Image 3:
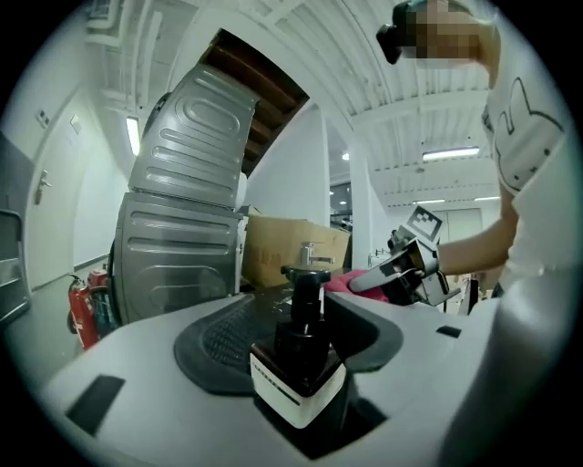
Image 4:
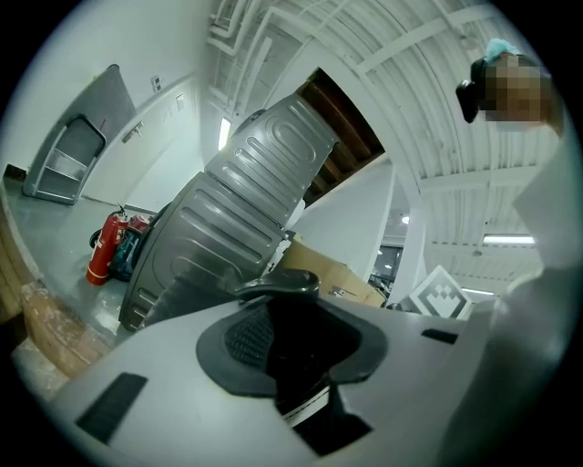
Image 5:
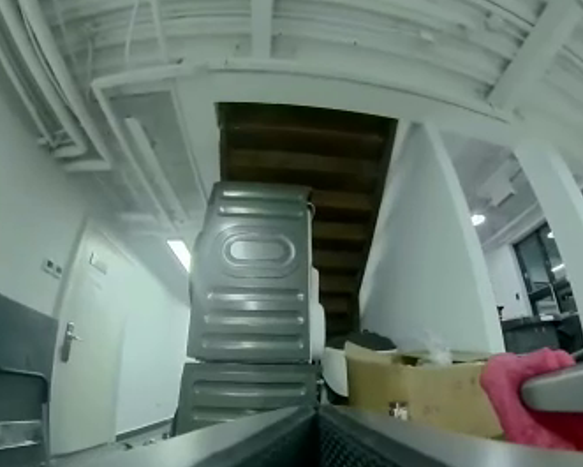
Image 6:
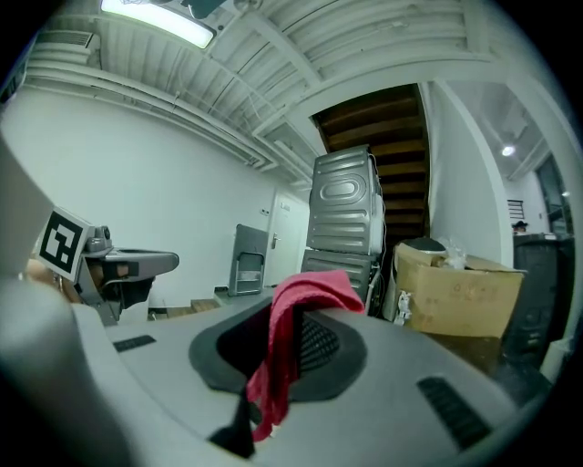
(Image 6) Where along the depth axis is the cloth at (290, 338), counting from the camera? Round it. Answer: ~4 inches
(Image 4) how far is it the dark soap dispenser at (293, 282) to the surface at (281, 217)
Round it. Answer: ~24 inches
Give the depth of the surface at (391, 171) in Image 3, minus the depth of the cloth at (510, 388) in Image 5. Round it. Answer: 106 inches
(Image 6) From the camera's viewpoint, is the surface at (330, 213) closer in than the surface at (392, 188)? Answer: yep
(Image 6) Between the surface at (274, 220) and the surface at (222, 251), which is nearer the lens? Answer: the surface at (222, 251)
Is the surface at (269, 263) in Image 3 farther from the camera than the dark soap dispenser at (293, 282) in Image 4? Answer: yep
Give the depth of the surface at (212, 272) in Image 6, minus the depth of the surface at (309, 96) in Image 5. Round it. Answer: 11 inches
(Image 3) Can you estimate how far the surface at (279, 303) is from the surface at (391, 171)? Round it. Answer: ~156 inches
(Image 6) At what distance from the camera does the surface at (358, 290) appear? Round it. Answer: ~30 inches
